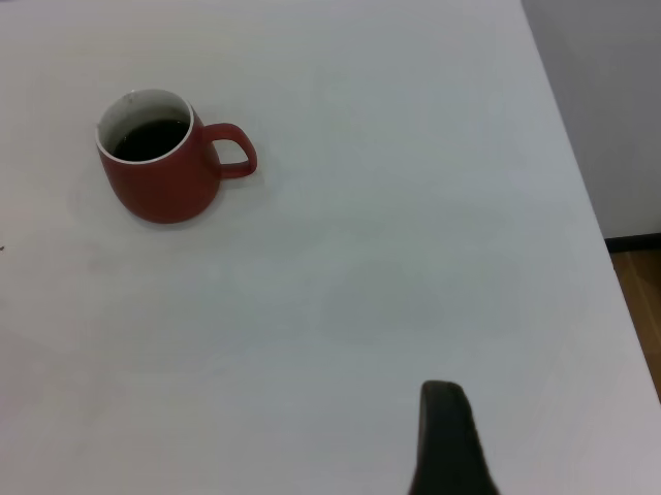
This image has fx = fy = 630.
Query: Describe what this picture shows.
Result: A dark red mug with a pale interior and dark liquid in it sits on a white surface, with a black gripper finger reaching in from the bottom edge.
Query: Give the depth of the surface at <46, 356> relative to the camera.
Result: About 49.9 cm
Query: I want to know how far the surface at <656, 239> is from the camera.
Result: About 144.4 cm
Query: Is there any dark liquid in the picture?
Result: Yes, there is dark liquid inside the mug.
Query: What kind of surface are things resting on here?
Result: A plain white tabletop.
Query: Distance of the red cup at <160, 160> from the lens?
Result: About 48.8 cm
